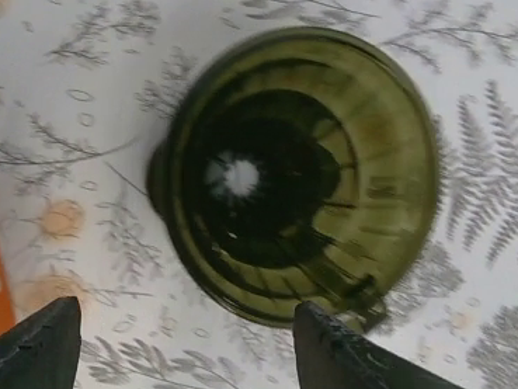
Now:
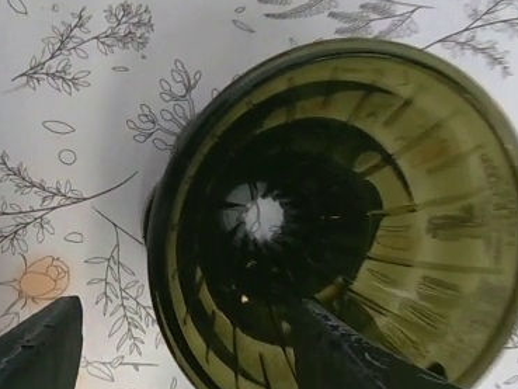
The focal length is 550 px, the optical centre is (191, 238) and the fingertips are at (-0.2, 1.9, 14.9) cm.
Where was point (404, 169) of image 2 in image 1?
[350, 133]
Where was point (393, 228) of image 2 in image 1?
[342, 183]
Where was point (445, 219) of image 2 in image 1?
[378, 173]
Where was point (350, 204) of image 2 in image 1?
[309, 162]
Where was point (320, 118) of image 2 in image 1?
[286, 90]
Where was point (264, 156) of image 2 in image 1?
[244, 121]
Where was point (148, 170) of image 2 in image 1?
[150, 133]
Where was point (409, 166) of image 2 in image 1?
[353, 131]
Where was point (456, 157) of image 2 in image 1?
[387, 126]
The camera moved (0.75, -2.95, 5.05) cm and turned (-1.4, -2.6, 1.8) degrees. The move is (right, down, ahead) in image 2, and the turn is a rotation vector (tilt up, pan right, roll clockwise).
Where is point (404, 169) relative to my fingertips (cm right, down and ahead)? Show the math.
Match in image 1: (350, 133)
Lens distortion: small
With the camera's turn undone = (350, 133) rotated by (1.4, 2.6, -1.8) degrees = (375, 112)
Disparity in y = 112 - 169 = -57 px
Pixels from centre = 112 - 238 = -126 px
Depth = (focal length × move down - pixels from centre × move ahead) / disparity = (550 × (-2.95) - (-126) × 5.05) / (-57) = (-1622.5 - (-636.3)) / (-57) = -986.2 / (-57) = 17.3 cm
Right of the camera = (x - centre x) × depth / focal length = (404 - 191) × 17.3 / 550 = 6.7 cm
Down from the camera = (y - centre y) × depth / focal length = (169 - 238) × 17.3 / 550 = -2.2 cm
Offset = (right, down, depth) - fingertips = (6.7, -2.2, 17.3) - (-0.2, 1.9, 14.9) = (6.9, -4.1, 2.4) cm
Would closing now pinch that exact spot? no
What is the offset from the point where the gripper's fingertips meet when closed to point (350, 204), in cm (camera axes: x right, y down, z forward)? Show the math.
Match in image 1: (309, 162)
Lens distortion: small
With the camera's turn undone = (309, 162) rotated by (1.4, 2.6, -1.8) degrees = (333, 143)
Disparity in y = 143 - 204 = -61 px
Pixels from centre = 143 - 238 = -95 px
Depth = (focal length × move down - pixels from centre × move ahead) / disparity = (550 × (-2.95) - (-95) × 5.05) / (-61) = (-1622.5 - (-479.75)) / (-61) = -1142.75 / (-61) = 18.7 cm
Right of the camera = (x - centre x) × depth / focal length = (350 - 191) × 18.7 / 550 = 5.4 cm
Down from the camera = (y - centre y) × depth / focal length = (204 - 238) × 18.7 / 550 = -1.2 cm
Offset = (right, down, depth) - fingertips = (5.4, -1.2, 18.7) - (-0.2, 1.9, 14.9) = (5.6, -3.1, 3.8) cm
Would closing now pinch that exact spot? no
